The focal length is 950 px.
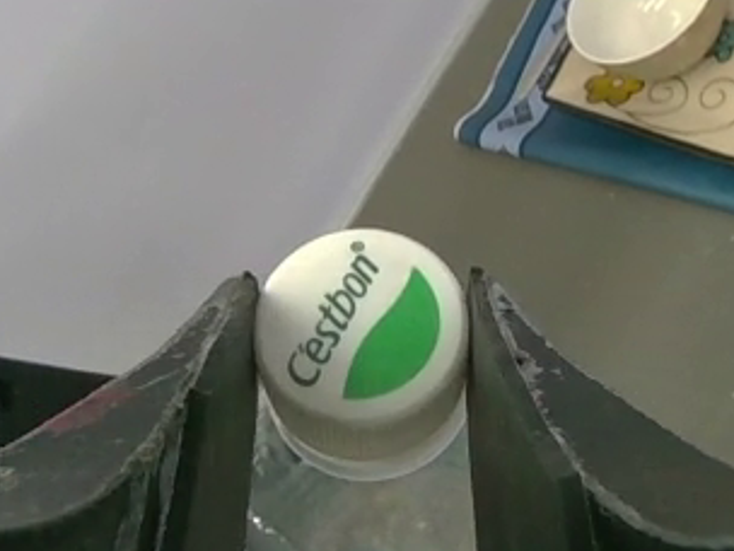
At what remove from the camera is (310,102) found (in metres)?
0.893

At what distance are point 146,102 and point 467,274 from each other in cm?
30.9

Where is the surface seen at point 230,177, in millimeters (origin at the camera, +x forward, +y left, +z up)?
(876, 126, 92)

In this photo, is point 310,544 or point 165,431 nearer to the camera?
point 165,431

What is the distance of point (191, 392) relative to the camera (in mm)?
97

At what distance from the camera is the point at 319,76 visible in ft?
2.912

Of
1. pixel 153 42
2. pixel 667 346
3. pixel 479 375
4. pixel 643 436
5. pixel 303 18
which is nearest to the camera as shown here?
pixel 643 436

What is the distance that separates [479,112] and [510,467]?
2.445ft

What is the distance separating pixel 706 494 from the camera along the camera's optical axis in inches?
2.82

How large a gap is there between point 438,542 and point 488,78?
0.707 m

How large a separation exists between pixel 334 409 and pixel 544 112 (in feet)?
2.212

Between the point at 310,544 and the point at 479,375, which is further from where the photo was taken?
the point at 310,544

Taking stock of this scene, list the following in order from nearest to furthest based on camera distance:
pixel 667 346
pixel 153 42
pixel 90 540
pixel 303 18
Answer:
pixel 90 540 < pixel 667 346 < pixel 153 42 < pixel 303 18

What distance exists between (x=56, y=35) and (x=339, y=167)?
30.8 cm

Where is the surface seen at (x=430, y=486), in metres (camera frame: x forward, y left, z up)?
(0.168, -0.011, -0.036)

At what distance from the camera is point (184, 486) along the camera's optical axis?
85 mm

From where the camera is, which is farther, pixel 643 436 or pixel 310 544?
pixel 310 544

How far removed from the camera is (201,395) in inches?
3.86

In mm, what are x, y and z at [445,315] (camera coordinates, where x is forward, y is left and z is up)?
(134, -11, -5)

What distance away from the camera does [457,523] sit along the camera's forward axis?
17.1 centimetres

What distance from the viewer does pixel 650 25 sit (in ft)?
2.255

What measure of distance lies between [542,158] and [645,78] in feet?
0.341

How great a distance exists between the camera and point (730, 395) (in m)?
0.588
